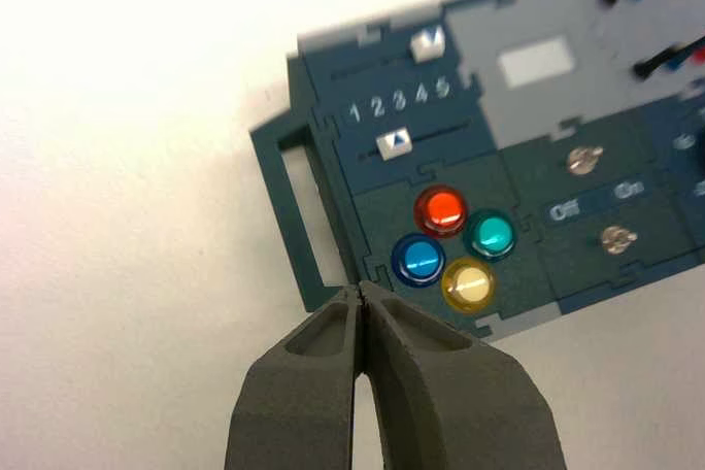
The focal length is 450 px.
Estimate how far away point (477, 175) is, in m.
0.277
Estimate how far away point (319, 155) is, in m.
0.274
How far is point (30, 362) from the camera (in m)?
0.328
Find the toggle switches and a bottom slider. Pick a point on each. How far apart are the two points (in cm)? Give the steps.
Toggle switches: at (582, 160), depth ≈ 28.3 cm
Bottom slider: at (396, 143), depth ≈ 26.5 cm
Gap in the image plane ≈ 12.2 cm
Depth gap = 28.3 - 26.5 = 1.8 cm
Distance = √(gap in the image plane² + depth gap²) = √(12.2² + 1.8²) = 12.3 cm
